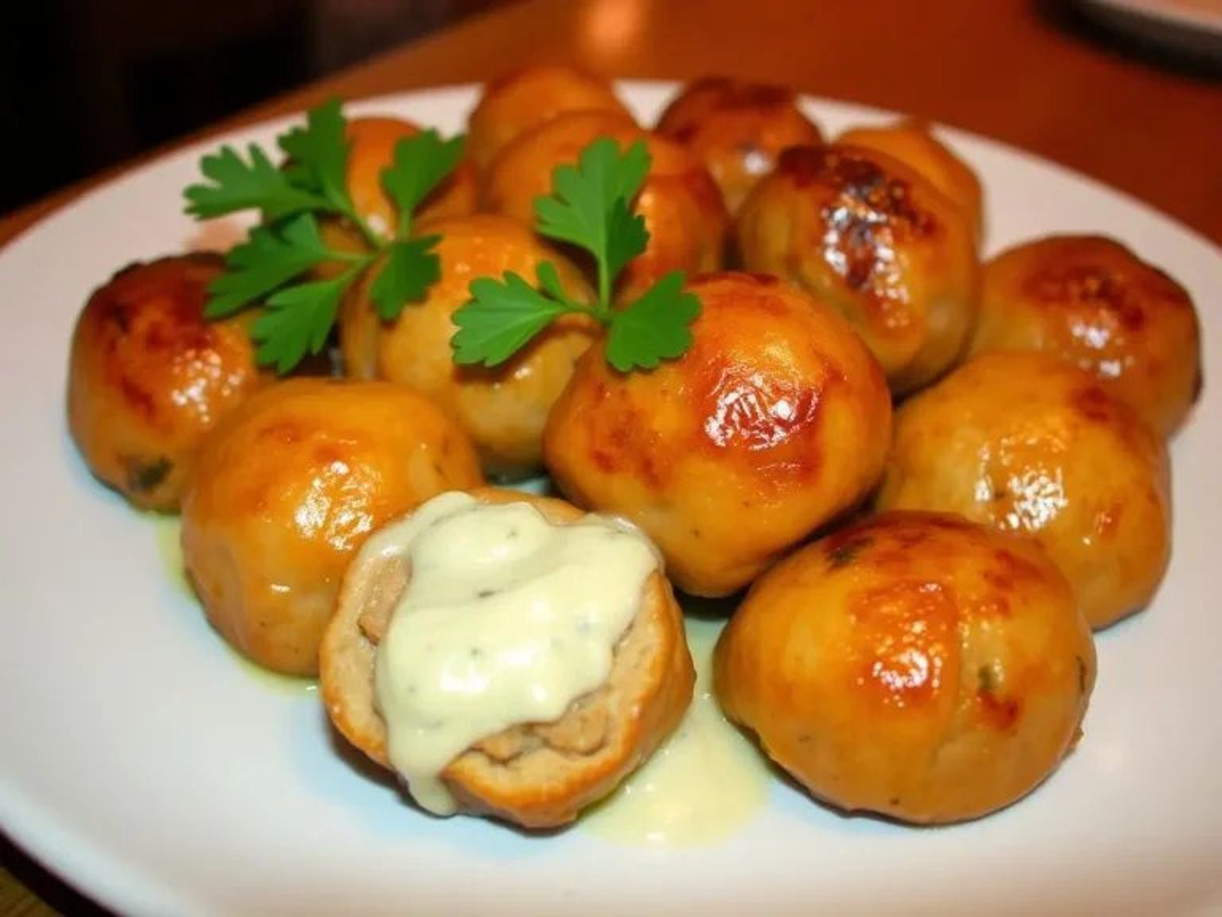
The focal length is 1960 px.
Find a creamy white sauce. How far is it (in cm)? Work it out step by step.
Pixel: (495, 626)
Edge pixels: (387, 750), (597, 518)
Size in the image = sqrt((597 - 387)**2 + (750 - 518)**2) = 313 px
Real size ~ 3.5 cm
Depth = focal length * real size / size in the image = 1960 * 3.5 / 313 = 21.9 cm
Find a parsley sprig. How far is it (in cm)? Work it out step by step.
Pixel: (303, 234)
Edge pixels: (204, 311), (462, 139)
Size in the image = sqrt((462 - 204)**2 + (311 - 139)**2) = 310 px
Real size ~ 4.3 cm
Depth = focal length * real size / size in the image = 1960 * 4.3 / 310 = 27.2 cm
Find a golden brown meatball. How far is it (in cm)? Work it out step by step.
Pixel: (910, 666)
Edge pixels: (713, 663), (1092, 672)
Size in the image = sqrt((1092 - 713)**2 + (672 - 663)**2) = 379 px
Real size ~ 4.3 cm
Depth = focal length * real size / size in the image = 1960 * 4.3 / 379 = 22.2 cm
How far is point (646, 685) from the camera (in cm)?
22.2
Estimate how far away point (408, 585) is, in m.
0.227
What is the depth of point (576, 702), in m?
0.220
